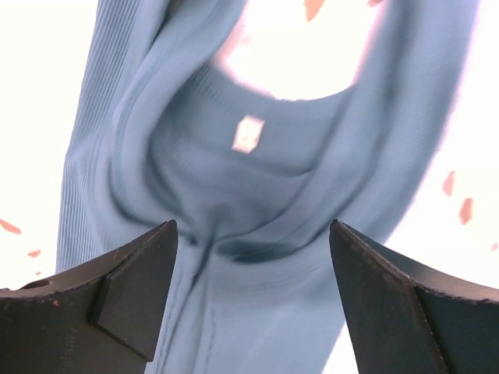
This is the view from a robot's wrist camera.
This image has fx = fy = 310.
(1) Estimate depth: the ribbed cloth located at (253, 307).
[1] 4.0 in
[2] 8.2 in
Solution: [2]
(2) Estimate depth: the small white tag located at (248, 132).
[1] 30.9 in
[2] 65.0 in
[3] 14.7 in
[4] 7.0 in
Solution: [4]
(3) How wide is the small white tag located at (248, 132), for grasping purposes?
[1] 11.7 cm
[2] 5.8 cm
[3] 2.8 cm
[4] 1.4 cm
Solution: [4]
